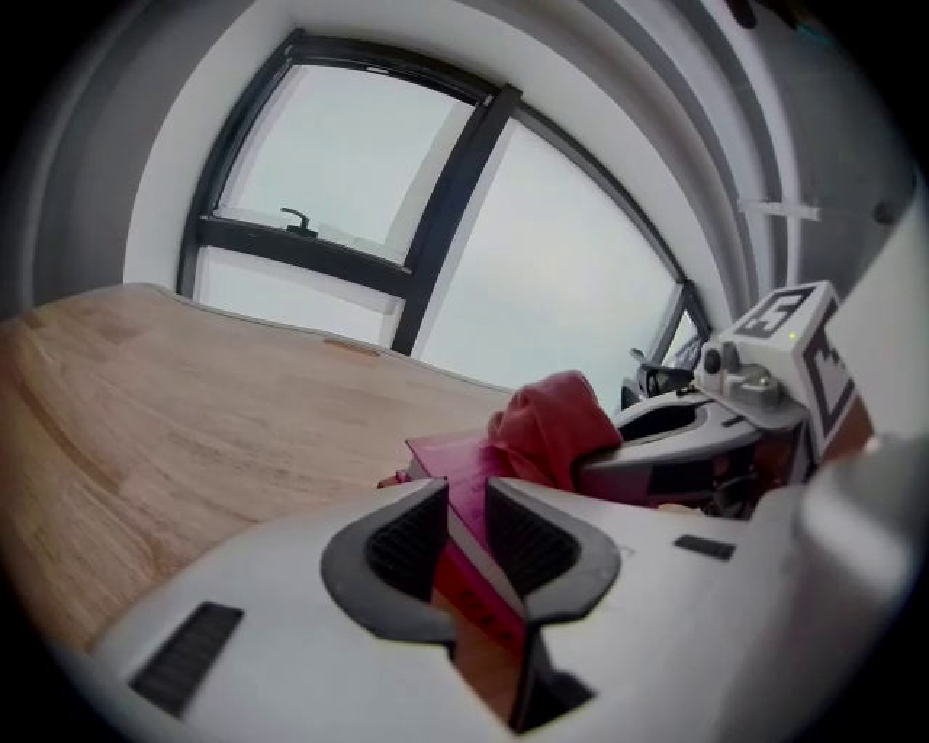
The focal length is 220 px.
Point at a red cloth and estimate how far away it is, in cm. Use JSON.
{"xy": [553, 421], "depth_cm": 11.4}
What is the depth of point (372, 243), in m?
0.687
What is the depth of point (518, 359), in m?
1.017
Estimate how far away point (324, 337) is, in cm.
40.6
